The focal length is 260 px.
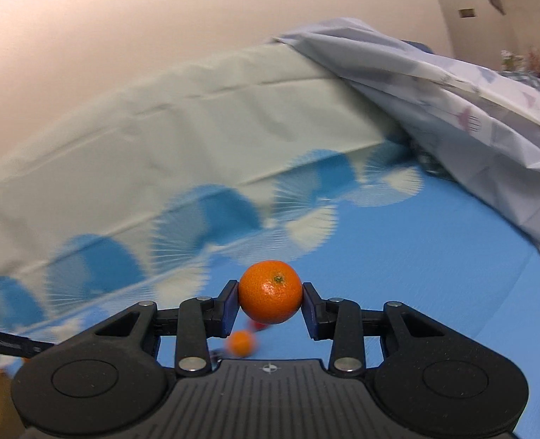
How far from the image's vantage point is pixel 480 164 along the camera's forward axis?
0.455 meters

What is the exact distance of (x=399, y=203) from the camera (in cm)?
56.1

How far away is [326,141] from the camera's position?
2.110 feet

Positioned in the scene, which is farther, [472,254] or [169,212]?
[169,212]

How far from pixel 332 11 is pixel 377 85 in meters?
0.452

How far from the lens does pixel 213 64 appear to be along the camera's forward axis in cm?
54.0

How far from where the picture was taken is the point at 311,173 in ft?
2.121

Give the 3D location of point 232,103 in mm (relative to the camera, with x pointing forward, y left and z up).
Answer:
(562, 86, 267)

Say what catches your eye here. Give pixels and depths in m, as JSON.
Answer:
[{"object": "round mandarin", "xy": [270, 292], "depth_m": 0.118}, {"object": "small orange fruit", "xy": [240, 342], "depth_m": 0.321}]

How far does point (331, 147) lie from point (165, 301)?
530 mm

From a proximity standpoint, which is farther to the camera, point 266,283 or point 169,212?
point 169,212

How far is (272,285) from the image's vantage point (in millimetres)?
119

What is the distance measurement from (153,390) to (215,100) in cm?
59.9

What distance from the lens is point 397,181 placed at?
640 millimetres

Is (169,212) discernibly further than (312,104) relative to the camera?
No

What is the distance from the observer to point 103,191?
1.597ft

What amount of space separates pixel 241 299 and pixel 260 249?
0.426 metres

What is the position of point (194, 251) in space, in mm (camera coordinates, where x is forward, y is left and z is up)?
(572, 169, -71)
